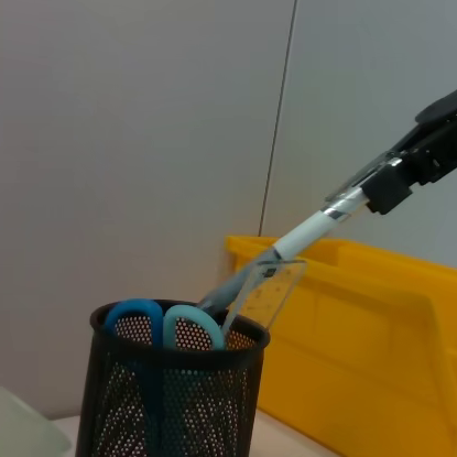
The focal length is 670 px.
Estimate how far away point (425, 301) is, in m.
0.385
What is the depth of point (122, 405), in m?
0.281
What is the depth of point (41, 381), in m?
0.421
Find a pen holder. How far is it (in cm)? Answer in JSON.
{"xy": [156, 401], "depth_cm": 27.6}
